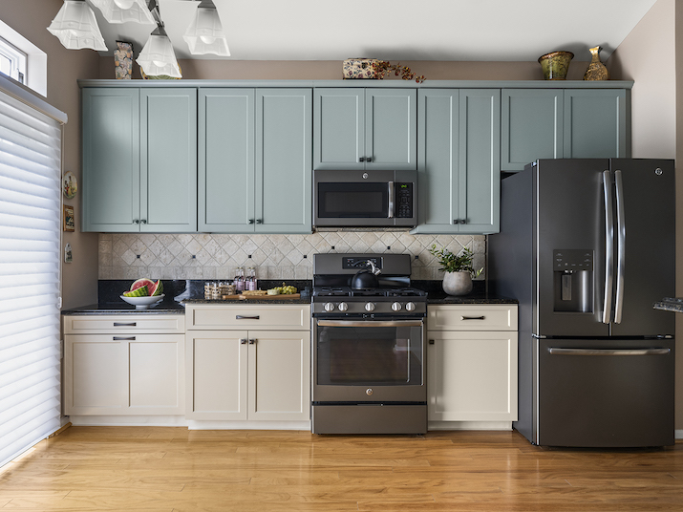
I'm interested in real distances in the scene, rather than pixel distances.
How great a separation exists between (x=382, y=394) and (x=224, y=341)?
1079mm

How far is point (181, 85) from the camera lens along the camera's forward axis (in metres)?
3.15

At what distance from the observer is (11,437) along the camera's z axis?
244 centimetres

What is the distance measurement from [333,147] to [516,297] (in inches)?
63.5

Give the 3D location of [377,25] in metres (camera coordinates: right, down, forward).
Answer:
(0.25, -1.60, 3.11)

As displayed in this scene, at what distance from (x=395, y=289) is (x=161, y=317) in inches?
62.6

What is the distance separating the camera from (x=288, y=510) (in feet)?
6.77

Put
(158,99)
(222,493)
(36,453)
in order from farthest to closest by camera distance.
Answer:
(158,99)
(36,453)
(222,493)

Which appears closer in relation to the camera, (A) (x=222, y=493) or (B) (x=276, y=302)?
(A) (x=222, y=493)

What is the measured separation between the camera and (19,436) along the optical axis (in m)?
2.51

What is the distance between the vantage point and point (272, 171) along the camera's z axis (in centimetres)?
318

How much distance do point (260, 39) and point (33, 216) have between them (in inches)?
75.3

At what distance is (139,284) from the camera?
3.18 m

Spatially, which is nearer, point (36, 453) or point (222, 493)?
point (222, 493)

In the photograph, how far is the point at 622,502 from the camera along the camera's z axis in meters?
2.17

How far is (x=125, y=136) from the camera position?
3.16 m

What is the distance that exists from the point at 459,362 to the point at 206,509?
1.73 metres

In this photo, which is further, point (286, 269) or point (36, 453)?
point (286, 269)

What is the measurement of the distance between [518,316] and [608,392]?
25.6 inches

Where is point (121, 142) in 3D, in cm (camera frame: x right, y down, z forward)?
(-156, -80, 316)

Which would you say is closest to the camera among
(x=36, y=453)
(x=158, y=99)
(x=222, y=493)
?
(x=222, y=493)

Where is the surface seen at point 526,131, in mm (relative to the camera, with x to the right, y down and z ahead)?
(1311, -882, 3191)

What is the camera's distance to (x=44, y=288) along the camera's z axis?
9.01 ft
